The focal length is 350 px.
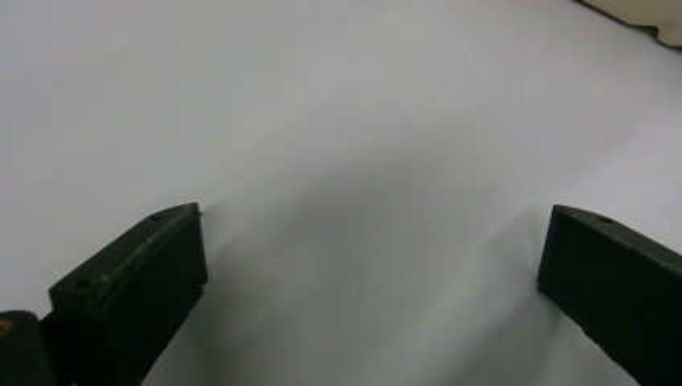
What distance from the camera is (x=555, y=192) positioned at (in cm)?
11.9

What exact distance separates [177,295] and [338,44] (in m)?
0.116

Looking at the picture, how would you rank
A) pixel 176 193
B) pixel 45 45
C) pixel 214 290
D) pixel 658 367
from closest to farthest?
1. pixel 658 367
2. pixel 214 290
3. pixel 176 193
4. pixel 45 45

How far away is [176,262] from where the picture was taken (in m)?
0.075

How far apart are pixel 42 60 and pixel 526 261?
7.86 inches

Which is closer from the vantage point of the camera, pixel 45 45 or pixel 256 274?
pixel 256 274

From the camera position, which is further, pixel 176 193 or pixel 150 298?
pixel 176 193

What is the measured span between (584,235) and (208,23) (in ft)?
0.516

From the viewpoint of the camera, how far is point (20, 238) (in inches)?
4.35

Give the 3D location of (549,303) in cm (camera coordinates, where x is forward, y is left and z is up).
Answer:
(9.1, -5.5, -2.9)

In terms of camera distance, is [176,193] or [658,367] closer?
[658,367]

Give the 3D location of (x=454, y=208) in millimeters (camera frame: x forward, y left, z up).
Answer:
(116, -38, -5)

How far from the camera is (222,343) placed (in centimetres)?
9.8

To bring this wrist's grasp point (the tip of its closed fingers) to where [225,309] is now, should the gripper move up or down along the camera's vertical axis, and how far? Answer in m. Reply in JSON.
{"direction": "down", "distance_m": 0.024}

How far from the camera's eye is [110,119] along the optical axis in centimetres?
13.1

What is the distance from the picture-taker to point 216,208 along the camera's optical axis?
116mm

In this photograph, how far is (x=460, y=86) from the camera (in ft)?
0.452

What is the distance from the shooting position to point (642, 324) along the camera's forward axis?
6.4 centimetres

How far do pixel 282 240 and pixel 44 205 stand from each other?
0.270 ft

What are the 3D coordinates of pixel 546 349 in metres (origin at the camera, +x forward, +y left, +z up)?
(0.095, -0.056, -0.043)

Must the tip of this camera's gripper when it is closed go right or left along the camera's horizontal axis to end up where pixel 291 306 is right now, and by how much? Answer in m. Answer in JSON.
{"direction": "left", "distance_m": 0.024}

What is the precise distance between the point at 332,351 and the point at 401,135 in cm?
7.6

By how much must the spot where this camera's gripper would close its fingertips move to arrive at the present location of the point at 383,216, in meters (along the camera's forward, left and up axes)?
(0.002, -0.004, 0.000)

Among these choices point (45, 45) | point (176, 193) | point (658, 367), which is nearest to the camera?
point (658, 367)

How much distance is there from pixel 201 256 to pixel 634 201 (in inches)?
5.40

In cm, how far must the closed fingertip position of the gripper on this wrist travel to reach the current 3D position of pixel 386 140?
3.1

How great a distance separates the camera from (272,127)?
0.130m
